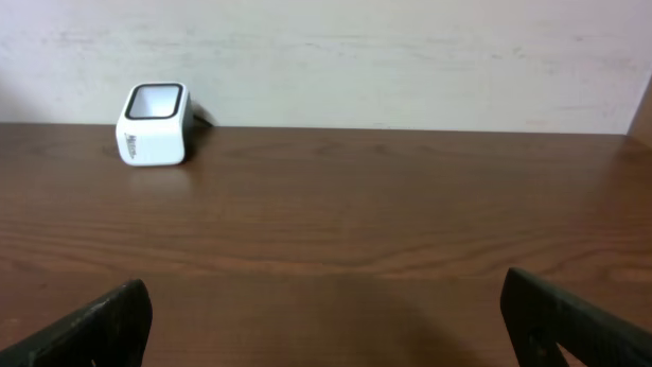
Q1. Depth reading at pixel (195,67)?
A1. around 547 millimetres

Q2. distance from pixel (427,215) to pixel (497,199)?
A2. around 99 millimetres

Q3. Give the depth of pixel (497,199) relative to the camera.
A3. around 419 millimetres

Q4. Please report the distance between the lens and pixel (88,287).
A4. around 295 millimetres

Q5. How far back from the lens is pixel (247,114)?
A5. around 586 millimetres

